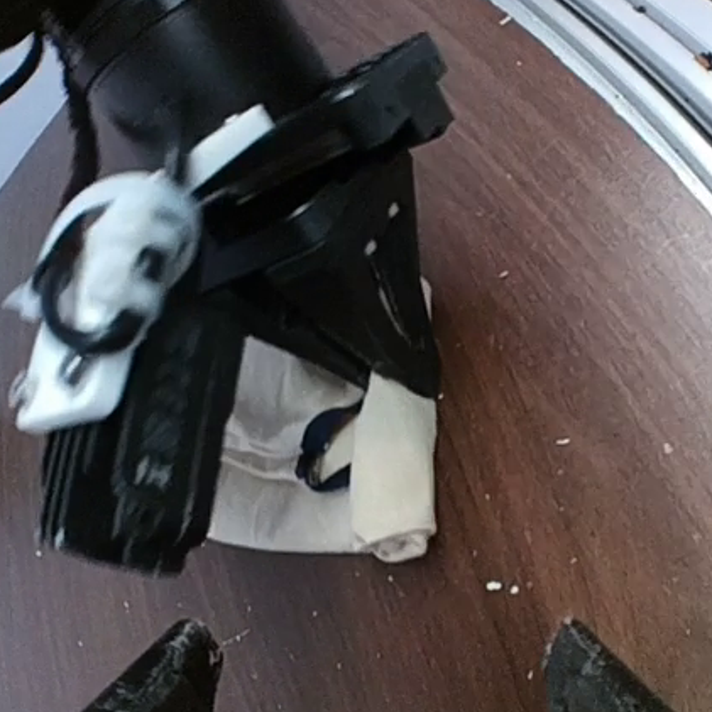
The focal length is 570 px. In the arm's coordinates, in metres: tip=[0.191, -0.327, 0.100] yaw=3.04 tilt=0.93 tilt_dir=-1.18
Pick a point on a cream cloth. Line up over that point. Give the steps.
Cream cloth: at (268, 511)
Spot straight below the gripper: (530, 612)
Offset right in the picture ≈ -0.100 m
Offset up in the picture ≈ 0.037 m
Picture right, in the arm's axes = (cos(yaw), sin(yaw)) = (cos(3.04), sin(3.04)) = (-0.995, 0.101)
Picture up, in the arm's axes = (-sin(yaw), cos(yaw)) = (-0.101, -0.995)
Move = offset right × picture right + offset up × picture up = -0.100 × (-0.995, 0.101) + 0.037 × (-0.101, -0.995) = (0.096, -0.047) m
Goal = tip + move = (0.191, -0.327) + (0.096, -0.047) = (0.287, -0.374) m
Length of the move = √(0.096² + (-0.047)²) = 0.107 m
Already lined up (within 0.02 m)? 0.107 ≥ 0.02, so no
